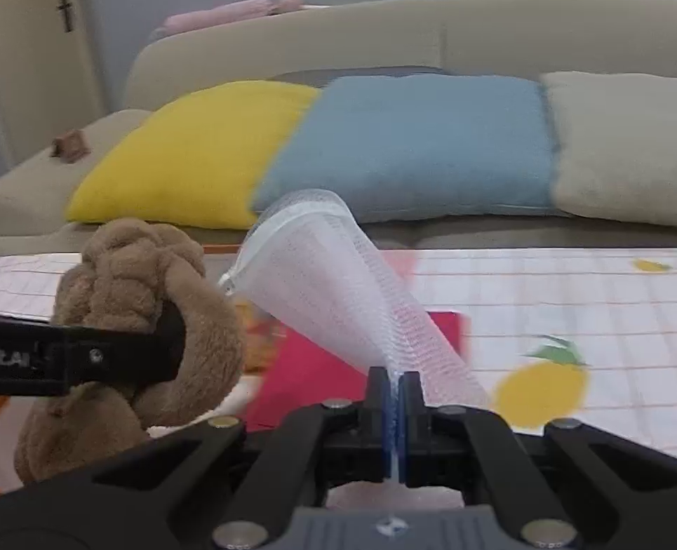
Operator: Give the depth of the point at column 562, row 76 relative to the camera. Report lengths in cm. Roughly is fine.
Robot: ~81cm
Operator: Give the depth of the point at column 212, row 358 relative to the camera. Report lengths in cm. Roughly is fine.
Robot: ~18cm
Operator: Give the depth of the point at column 613, row 15 relative to the camera. Report lengths in cm. Roughly is fine.
Robot: ~105cm
Operator: Give the depth of the point at column 33, row 101 relative to the camera. Report lengths in cm. Roughly is fine.
Robot: ~243cm
Operator: Give the depth of the point at column 231, row 169 relative to the camera. Report lengths in cm. Roughly is fine.
Robot: ~76cm
Operator: Give the depth of the point at column 439, row 240 relative to the camera. Report lengths in cm. Roughly is fine.
Robot: ~69cm
Operator: How far off is the point at column 270, row 138 from whoever took this picture, in cm? Roughly is fine.
Robot: ~82cm
